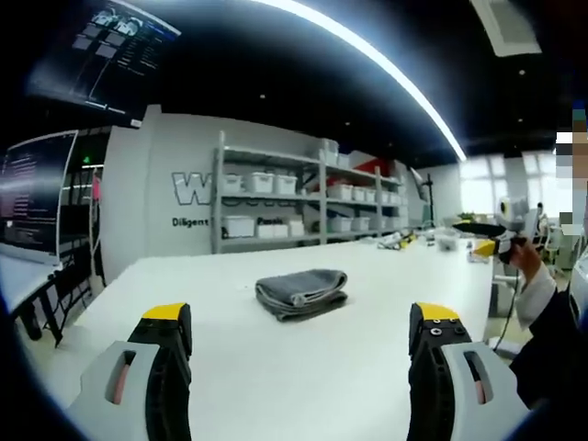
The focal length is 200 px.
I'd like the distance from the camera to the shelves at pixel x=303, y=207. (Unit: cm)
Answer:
342.0 centimetres
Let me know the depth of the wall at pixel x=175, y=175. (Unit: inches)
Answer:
91.3 inches
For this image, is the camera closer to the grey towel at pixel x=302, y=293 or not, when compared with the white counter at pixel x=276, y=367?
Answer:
no
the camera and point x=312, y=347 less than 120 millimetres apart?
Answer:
no
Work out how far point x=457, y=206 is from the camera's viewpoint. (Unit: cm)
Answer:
432.0 centimetres
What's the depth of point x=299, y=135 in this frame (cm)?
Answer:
365.5 centimetres
